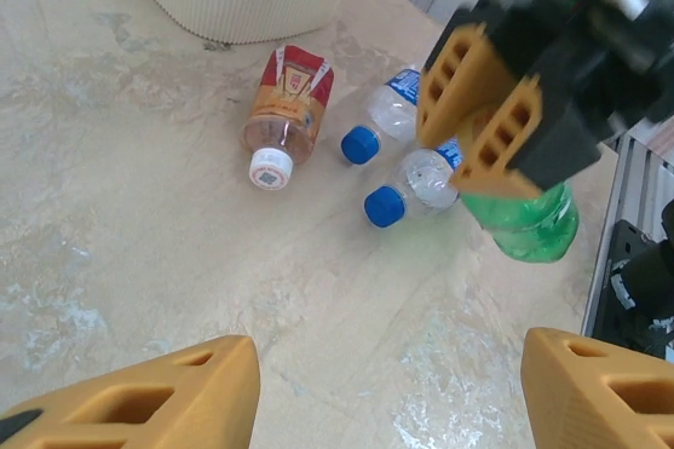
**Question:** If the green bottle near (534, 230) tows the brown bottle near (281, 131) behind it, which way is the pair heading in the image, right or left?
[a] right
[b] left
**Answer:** [a] right

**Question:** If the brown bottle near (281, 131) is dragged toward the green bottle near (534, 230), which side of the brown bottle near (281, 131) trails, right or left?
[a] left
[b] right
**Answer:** [a] left

